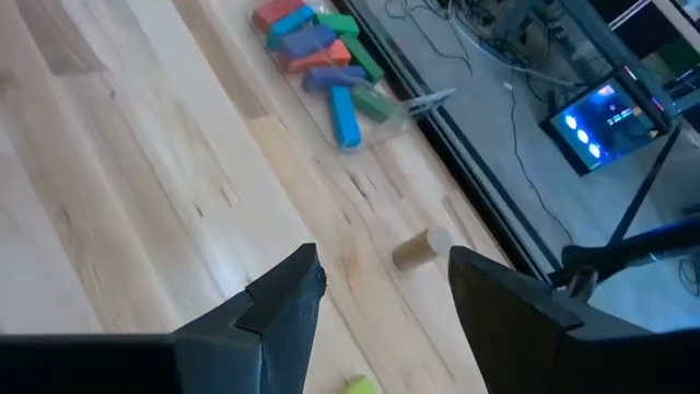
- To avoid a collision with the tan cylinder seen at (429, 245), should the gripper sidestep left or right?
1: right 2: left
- 2: left
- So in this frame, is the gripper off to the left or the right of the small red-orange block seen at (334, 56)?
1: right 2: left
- 1: right
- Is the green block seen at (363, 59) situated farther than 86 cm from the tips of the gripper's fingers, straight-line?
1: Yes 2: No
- 2: No
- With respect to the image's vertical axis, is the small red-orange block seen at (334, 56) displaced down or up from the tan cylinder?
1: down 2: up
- 2: up
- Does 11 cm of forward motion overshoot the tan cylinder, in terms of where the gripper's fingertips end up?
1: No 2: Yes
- 1: No
